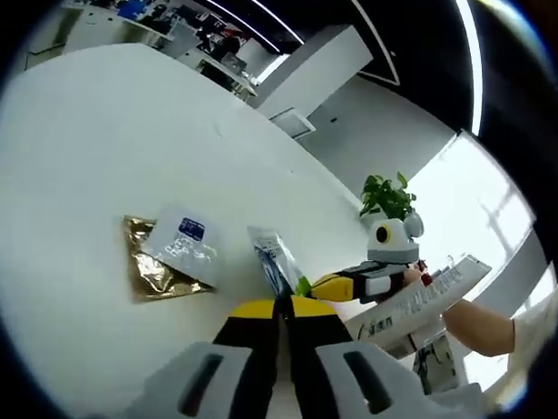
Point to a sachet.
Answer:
[273,264]

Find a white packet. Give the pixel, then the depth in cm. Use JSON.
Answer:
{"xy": [181, 245], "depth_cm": 13.4}

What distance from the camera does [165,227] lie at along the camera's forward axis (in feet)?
0.437

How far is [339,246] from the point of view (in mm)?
407

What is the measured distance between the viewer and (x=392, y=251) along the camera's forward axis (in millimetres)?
234

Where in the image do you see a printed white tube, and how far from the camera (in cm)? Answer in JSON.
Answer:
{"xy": [420, 305], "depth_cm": 12.6}

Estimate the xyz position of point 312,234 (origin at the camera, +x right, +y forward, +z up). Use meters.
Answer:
(0.061, 0.342, -0.044)

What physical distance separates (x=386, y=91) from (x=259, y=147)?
340.5 cm

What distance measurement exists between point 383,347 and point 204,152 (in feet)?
1.105

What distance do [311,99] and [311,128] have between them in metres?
1.686

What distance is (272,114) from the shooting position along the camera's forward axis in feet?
8.430

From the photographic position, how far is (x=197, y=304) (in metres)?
0.113

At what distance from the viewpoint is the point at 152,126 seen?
197 mm

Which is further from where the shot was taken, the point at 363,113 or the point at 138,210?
the point at 363,113

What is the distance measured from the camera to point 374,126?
2554 mm

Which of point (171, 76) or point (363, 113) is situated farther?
point (363, 113)

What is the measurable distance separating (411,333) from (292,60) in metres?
3.144

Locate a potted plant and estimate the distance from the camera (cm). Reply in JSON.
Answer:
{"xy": [388, 194], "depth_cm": 83.7}

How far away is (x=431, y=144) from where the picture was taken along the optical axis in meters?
1.921

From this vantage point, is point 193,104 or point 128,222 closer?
point 128,222

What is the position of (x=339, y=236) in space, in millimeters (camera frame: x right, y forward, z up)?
(151, 459, -68)

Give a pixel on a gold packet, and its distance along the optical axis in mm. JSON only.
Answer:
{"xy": [152, 268], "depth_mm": 105}
